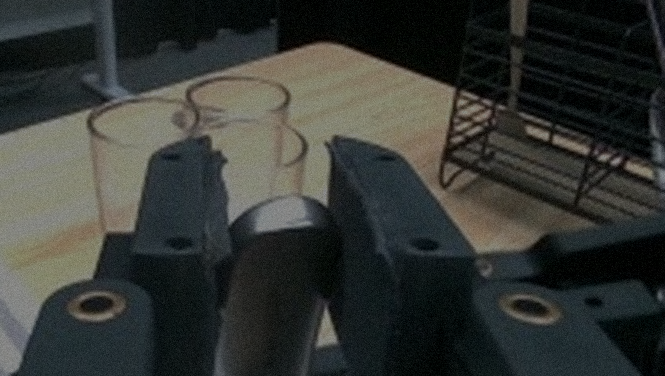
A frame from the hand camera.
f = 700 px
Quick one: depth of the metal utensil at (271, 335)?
About 112 mm
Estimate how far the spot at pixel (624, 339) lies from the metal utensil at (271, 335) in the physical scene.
About 73 mm
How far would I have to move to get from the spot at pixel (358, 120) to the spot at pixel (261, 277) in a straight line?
About 554 mm
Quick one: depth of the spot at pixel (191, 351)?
About 78 mm
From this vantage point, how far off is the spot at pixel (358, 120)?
About 651 mm
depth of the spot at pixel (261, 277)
About 103 mm
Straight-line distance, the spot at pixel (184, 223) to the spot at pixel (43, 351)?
About 27 mm
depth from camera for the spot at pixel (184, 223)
About 83 mm
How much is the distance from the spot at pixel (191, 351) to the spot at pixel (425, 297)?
About 27 mm
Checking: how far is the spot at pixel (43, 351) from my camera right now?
About 59 mm
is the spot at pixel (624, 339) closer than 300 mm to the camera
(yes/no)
Yes
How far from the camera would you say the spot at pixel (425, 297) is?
About 79 mm
